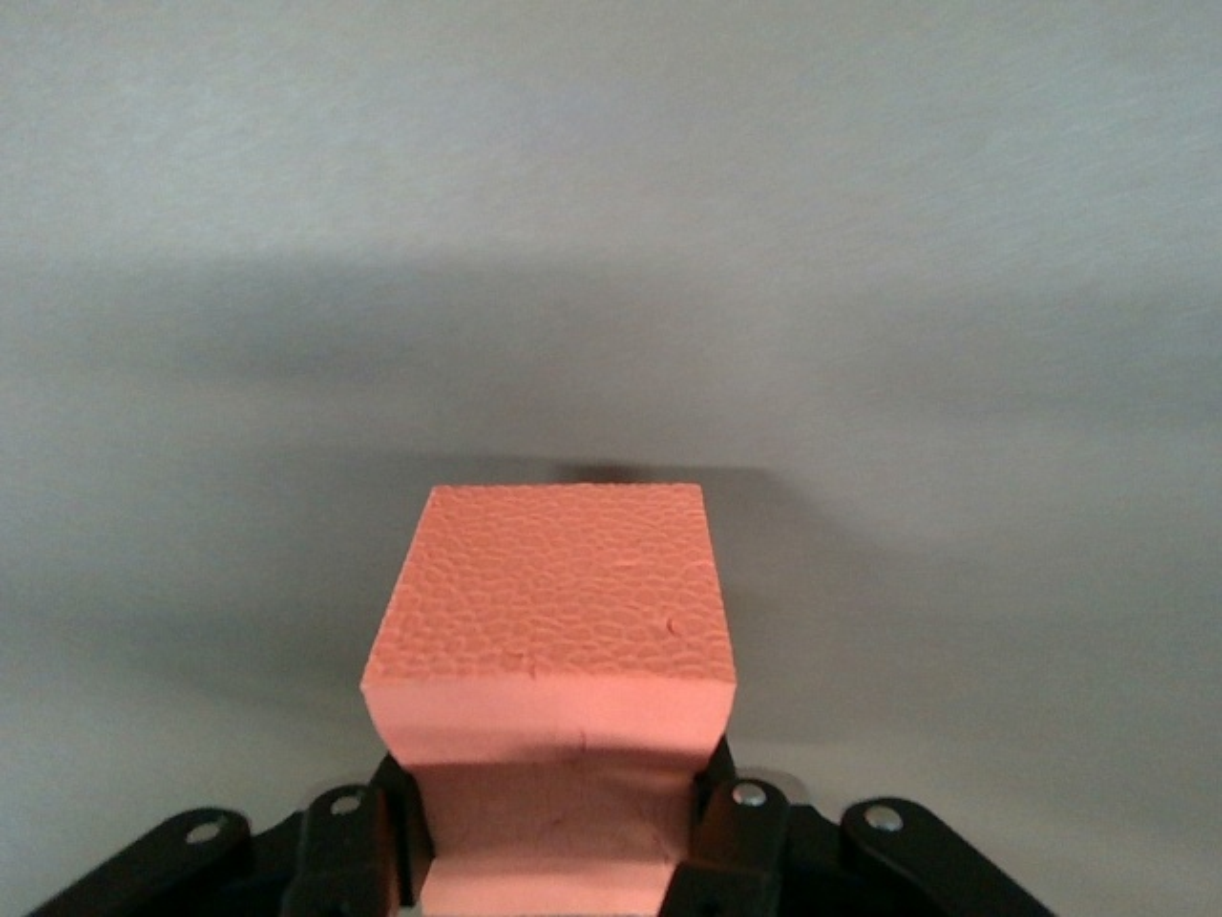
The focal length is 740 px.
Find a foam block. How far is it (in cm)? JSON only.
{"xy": [548, 679], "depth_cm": 11.6}
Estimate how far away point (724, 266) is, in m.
0.19
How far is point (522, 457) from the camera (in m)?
0.22
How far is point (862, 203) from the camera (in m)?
0.18
